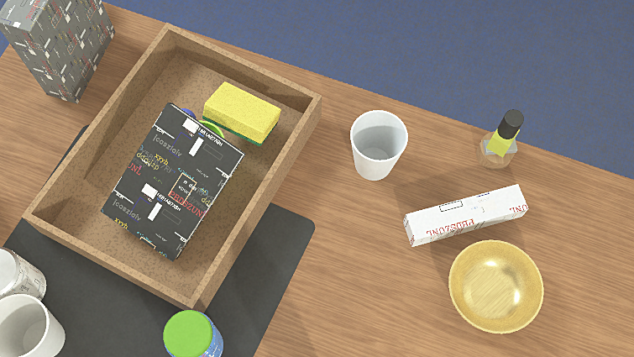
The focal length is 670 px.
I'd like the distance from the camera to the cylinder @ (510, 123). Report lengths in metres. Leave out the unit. 1.029
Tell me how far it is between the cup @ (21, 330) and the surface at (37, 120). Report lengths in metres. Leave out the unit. 0.366
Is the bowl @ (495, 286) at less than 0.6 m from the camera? no
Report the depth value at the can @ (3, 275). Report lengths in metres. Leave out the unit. 0.949
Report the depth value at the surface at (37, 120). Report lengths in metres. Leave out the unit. 1.171
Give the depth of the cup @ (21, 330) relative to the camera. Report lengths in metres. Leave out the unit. 1.012
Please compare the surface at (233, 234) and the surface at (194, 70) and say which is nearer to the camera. surface at (233, 234)
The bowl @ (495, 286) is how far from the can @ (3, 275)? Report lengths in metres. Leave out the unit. 0.732
